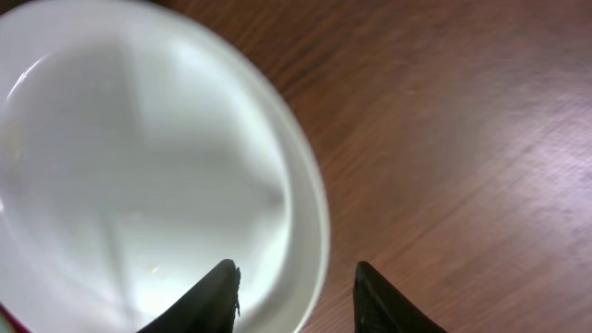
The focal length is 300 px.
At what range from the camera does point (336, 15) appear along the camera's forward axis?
116 mm

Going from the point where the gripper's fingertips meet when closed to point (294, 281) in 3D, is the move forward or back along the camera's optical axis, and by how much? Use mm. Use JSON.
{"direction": "forward", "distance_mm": 51}

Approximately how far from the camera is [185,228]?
0.15 meters

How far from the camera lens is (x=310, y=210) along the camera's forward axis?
0.441 feet

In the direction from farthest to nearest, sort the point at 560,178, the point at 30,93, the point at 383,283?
the point at 30,93 > the point at 560,178 > the point at 383,283

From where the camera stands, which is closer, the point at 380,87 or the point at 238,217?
the point at 380,87

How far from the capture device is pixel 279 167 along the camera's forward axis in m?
0.13

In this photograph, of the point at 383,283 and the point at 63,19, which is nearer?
the point at 383,283

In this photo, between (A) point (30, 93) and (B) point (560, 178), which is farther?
(A) point (30, 93)

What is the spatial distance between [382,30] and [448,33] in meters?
0.02

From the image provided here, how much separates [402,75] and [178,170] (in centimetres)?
10.6

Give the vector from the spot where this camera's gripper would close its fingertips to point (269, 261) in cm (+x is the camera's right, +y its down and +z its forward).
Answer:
(-1.1, 1.2, 5.1)

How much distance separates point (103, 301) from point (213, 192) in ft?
0.34

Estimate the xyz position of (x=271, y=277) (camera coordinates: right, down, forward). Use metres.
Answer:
(-0.011, 0.056, 0.148)

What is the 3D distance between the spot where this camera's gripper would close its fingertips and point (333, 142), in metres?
0.06

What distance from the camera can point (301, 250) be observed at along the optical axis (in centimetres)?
14.1

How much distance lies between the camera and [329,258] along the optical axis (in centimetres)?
14.3

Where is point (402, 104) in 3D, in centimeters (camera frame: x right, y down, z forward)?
(4.4, -2.5, 12.0)

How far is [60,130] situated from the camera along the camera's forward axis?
14.5 centimetres

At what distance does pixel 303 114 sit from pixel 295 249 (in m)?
0.06

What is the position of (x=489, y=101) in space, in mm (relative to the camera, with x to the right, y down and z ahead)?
(76, -25, 115)

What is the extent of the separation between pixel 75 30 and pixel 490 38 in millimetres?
167

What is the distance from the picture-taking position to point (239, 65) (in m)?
0.12

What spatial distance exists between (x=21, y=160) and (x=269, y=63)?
0.454 feet

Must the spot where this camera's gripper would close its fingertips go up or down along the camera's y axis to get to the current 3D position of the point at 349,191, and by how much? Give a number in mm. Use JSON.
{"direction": "up", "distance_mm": 24}

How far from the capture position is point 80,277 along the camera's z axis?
17.1 cm

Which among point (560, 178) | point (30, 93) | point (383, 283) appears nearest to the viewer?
point (383, 283)
